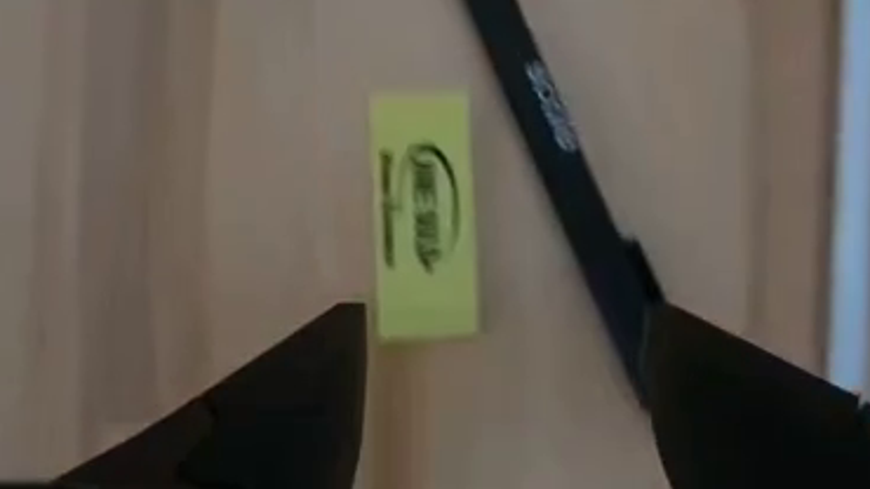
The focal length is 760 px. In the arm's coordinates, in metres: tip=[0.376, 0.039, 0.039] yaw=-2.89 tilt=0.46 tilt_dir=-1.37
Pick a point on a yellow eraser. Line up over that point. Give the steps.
Yellow eraser: pixel (424, 217)
Going straight down, the gripper lands at: (494, 333)
Error right in the image ≈ -0.014 m
Error up in the image ≈ 0.023 m
Image right, in the arm's axes = (cos(yaw), sin(yaw)) = (cos(-2.89), sin(-2.89)) = (-0.969, -0.249)
Image up, in the arm's axes = (-sin(yaw), cos(yaw)) = (0.249, -0.969)
Move = error right × image right + error up × image up = -0.014 × (-0.969, -0.249) + 0.023 × (0.249, -0.969) = (0.019, -0.019) m
Goal = tip + move = (0.376, 0.039) + (0.019, -0.019) = (0.395, 0.020) m
Length of the move = √(0.019² + (-0.019)²) = 0.027 m
Lined up before moving (within 0.02 m)? 0.027 ≥ 0.02, so no
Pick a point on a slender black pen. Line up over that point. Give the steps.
Slender black pen: pixel (530, 95)
Going straight down, the gripper lands at: (494, 333)
Error right in the image ≈ 0.008 m
Error up in the image ≈ 0.047 m
Image right, in the arm's axes = (cos(yaw), sin(yaw)) = (cos(-2.89), sin(-2.89)) = (-0.969, -0.249)
Image up, in the arm's axes = (-sin(yaw), cos(yaw)) = (0.249, -0.969)
Move = error right × image right + error up × image up = 0.008 × (-0.969, -0.249) + 0.047 × (0.249, -0.969) = (0.004, -0.048) m
Goal = tip + move = (0.376, 0.039) + (0.004, -0.048) = (0.380, -0.009) m
Length of the move = √(0.004² + (-0.048)²) = 0.048 m
Lined up before moving (within 0.02 m)? 0.048 ≥ 0.02, so no
